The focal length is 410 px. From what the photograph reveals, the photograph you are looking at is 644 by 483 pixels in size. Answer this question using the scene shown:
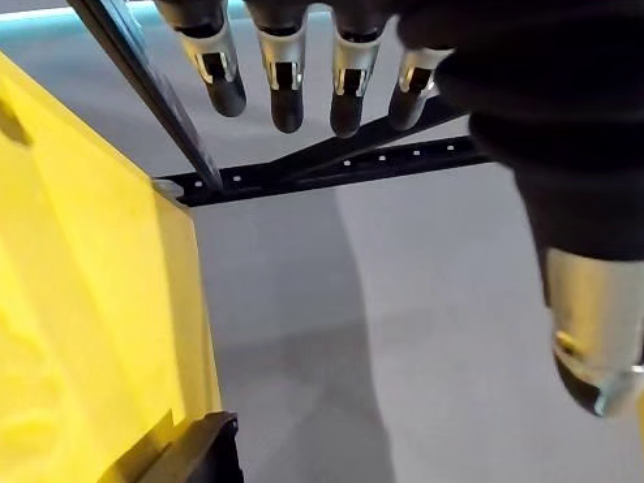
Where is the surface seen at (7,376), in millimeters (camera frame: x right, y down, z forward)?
(-113, 49, 143)

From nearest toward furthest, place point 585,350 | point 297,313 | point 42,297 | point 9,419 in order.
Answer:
point 585,350
point 9,419
point 42,297
point 297,313

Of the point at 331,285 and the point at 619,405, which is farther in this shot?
the point at 331,285

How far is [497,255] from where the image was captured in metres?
0.66

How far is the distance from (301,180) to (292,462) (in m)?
0.41

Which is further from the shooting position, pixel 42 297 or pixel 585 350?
pixel 42 297

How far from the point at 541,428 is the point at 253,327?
1.490ft

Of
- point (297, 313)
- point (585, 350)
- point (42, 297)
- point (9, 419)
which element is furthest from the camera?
point (297, 313)

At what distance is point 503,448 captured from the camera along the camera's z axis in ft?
1.99

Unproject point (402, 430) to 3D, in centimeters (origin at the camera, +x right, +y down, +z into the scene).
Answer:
(11.6, 27.5, 59.7)

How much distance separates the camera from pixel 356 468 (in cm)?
57.3

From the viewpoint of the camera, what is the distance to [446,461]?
596 mm

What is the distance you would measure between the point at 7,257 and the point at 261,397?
19.11 inches

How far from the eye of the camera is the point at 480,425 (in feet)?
2.01

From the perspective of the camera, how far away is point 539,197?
73mm

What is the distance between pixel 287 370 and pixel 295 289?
0.12 metres

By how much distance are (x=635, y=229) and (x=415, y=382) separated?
58.7 cm

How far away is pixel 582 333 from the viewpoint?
0.09 metres

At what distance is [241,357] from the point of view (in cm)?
59.7

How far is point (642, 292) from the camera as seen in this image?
76mm

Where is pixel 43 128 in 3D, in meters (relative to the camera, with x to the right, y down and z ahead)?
(-0.142, -0.058, 0.205)

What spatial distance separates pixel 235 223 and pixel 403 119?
44.6cm

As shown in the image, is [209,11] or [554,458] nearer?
[209,11]
